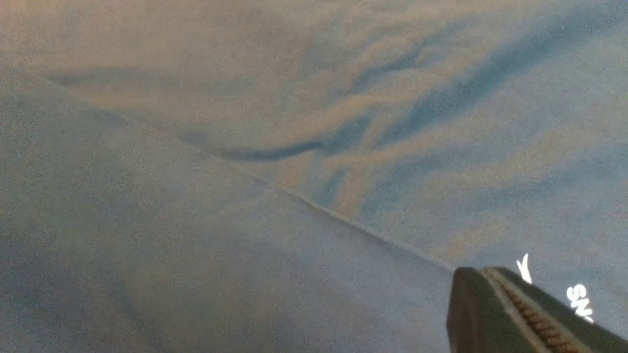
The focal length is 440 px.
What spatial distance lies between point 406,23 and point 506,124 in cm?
7.7

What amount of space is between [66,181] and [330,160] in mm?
130

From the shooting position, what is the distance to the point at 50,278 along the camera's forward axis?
21.1 centimetres

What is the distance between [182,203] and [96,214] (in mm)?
41

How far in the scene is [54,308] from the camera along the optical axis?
8.20 inches

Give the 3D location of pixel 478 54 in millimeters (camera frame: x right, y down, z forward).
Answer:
(84, -71, 241)

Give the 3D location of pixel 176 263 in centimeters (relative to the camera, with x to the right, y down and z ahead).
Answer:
(-7.1, 3.8, 21.6)

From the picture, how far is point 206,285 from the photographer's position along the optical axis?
0.215 m

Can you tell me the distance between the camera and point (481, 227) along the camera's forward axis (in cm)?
22.8

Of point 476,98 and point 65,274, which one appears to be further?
point 476,98

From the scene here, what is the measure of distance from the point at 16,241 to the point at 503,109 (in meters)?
0.253

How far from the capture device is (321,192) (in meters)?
0.226

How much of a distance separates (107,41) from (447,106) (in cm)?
18.1

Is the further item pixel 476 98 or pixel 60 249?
pixel 476 98

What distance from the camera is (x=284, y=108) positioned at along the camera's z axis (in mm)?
233

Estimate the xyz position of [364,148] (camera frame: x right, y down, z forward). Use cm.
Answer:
(2.1, -1.9, 23.1)

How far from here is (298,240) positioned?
221mm

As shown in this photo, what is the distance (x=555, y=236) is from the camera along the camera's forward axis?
0.230 metres

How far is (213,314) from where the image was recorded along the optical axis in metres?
0.212

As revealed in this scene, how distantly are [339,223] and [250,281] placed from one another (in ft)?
0.172
